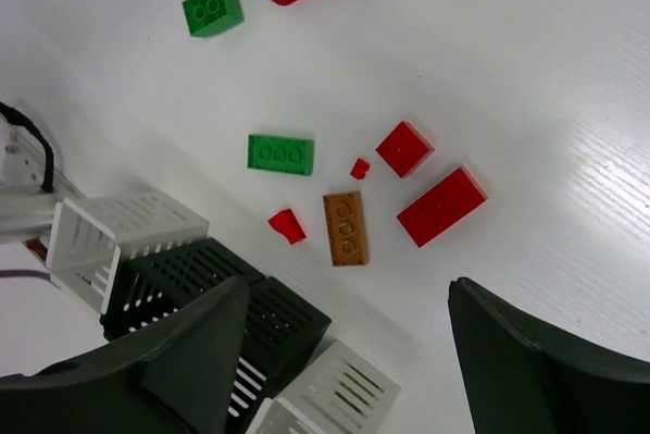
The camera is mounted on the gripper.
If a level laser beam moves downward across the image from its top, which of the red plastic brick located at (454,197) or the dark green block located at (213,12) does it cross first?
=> The dark green block
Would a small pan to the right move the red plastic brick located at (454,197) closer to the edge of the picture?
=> No
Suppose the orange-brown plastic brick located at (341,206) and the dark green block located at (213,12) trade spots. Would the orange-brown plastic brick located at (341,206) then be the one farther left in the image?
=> Yes
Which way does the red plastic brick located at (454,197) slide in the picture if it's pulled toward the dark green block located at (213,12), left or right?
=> Left
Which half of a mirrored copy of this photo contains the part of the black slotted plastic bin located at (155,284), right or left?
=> Right
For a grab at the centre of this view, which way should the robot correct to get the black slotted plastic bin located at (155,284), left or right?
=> Left
